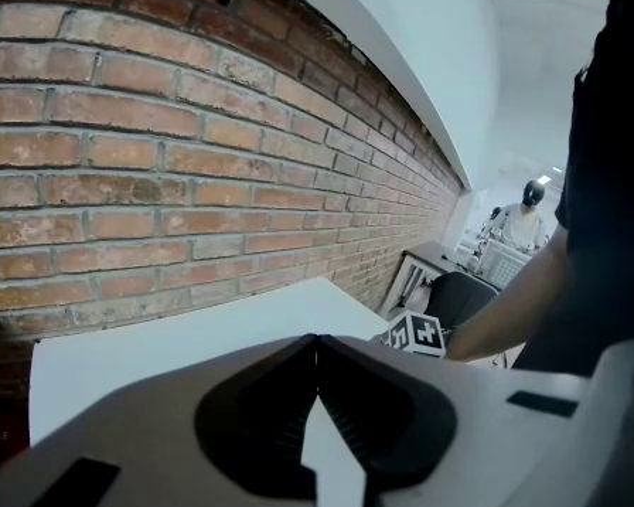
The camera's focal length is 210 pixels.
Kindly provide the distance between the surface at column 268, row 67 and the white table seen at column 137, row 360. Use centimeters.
60 centimeters

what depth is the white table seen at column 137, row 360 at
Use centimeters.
30 centimeters

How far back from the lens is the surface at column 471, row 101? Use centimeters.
89 centimeters

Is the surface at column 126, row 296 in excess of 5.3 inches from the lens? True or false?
True

